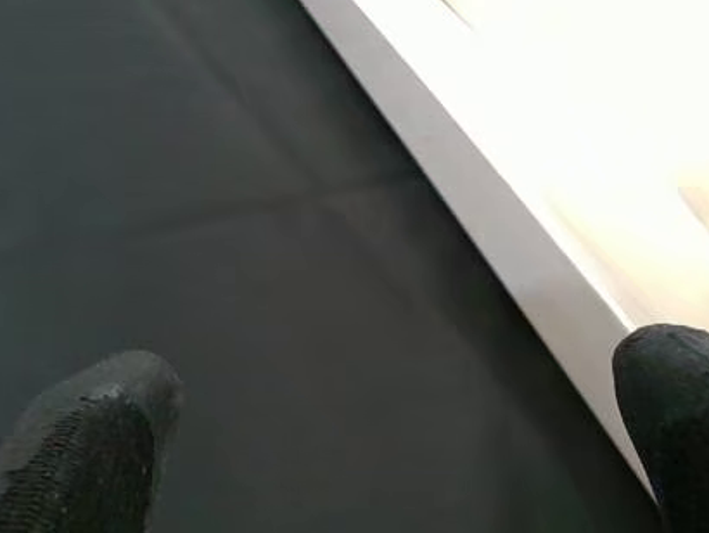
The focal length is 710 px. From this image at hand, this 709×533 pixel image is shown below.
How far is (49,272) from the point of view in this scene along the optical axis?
244 millimetres

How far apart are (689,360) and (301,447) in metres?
0.149

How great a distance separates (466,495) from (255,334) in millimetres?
87

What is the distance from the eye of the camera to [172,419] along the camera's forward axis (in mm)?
96

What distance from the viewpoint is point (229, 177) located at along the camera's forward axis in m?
0.299

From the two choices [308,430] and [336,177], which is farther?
[336,177]

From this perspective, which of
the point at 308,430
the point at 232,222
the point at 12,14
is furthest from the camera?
the point at 12,14

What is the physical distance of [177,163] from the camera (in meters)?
0.299

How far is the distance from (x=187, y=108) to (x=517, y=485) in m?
0.220

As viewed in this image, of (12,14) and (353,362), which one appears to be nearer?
(353,362)

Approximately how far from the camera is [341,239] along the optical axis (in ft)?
0.938

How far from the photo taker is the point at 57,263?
0.814 feet

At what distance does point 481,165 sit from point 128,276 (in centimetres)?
13.6

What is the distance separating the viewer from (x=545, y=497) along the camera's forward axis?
220 millimetres

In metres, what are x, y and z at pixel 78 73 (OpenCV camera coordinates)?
(-0.129, -0.090, 0.332)

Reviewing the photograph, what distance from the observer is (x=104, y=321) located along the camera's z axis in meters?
0.234

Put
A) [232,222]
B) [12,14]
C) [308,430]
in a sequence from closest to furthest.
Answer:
[308,430], [232,222], [12,14]

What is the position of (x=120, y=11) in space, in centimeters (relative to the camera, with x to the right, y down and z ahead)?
(-12.5, -13.5, 38.0)

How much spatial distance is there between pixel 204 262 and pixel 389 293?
70 millimetres

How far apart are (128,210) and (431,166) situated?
0.124 metres

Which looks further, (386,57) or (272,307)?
(386,57)

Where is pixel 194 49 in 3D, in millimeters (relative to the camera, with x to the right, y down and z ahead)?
(-82, -111, 366)

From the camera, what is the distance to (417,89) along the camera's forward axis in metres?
0.305
